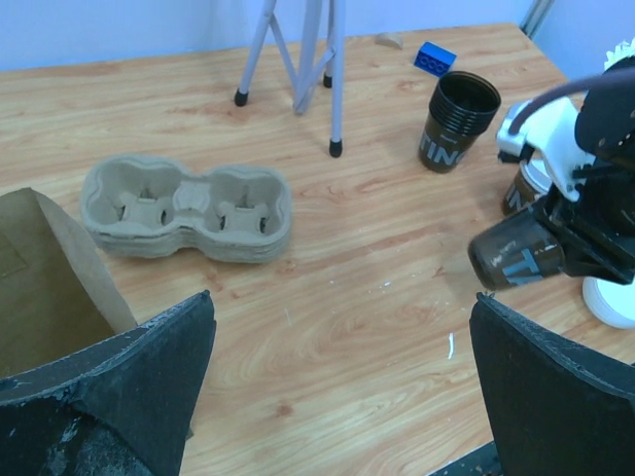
Work out how long the cup @ 467,122 is. Measure in meters. Reply in plain English.
Answer:
Measured along its longest side, the cup @ 467,122 is about 0.14m.
the cup @ 467,122, width
Measure in meters. Reply in plain English.
Answer:
The width across the cup @ 467,122 works out to 0.07m.
how far away is the white lid @ 625,305 from the camera in this shot
Measure in meters. Reply in plain English.
Answer:
The distance from the camera to the white lid @ 625,305 comes out to 0.57m.
